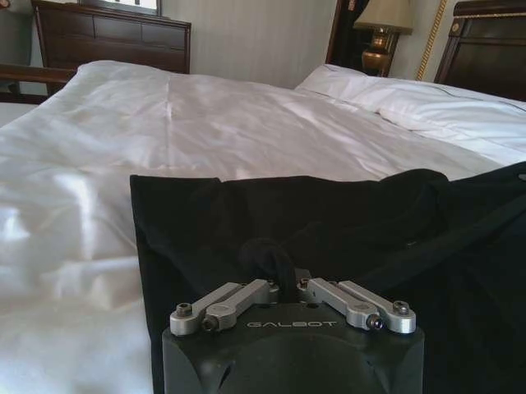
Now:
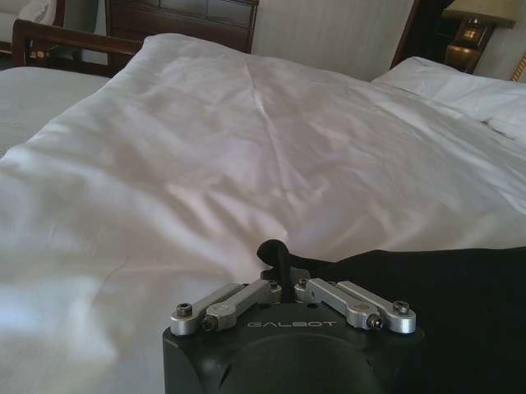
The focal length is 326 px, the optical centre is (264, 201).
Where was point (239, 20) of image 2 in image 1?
[174, 43]
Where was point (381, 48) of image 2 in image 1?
[312, 58]
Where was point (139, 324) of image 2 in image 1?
[48, 225]
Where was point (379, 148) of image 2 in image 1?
[261, 135]
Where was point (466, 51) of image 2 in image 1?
[378, 56]
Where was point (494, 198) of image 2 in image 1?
[345, 162]
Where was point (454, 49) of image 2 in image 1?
[368, 55]
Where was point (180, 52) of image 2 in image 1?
[109, 77]
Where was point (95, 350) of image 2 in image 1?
[21, 235]
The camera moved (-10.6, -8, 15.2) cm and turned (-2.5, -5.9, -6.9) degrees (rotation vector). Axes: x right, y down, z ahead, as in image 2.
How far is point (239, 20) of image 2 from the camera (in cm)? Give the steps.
Match in image 1: (174, 43)
Lens distortion: small
Without the rotation = (174, 43) rotated by (2.5, 5.9, 6.9) degrees = (228, 21)
Shift in x = 228 - 239 = -11 px
Pixels from centre = 228 - 264 = -36 px
Depth = (focal length * move right - pixels from centre * move ahead) / shift = (326 * (-10.6) - (-36) * 15.2) / (-11) = (-3455.6 - (-547.2)) / (-11) = -2908.4 / (-11) = 264.4 cm
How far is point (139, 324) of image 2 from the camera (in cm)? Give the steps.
Match in image 1: (48, 225)
Lens distortion: small
Without the rotation = (48, 225) rotated by (2.5, 5.9, 6.9) degrees = (93, 187)
Shift in y = 187 - 324 = -137 px
Pixels from centre = 187 - 201 = -14 px
Depth = (focal length * move down - pixels from centre * move ahead) / shift = (326 * (-8) - (-14) * 15.2) / (-137) = (-2608 - (-212.8)) / (-137) = -2395.2 / (-137) = 17.5 cm
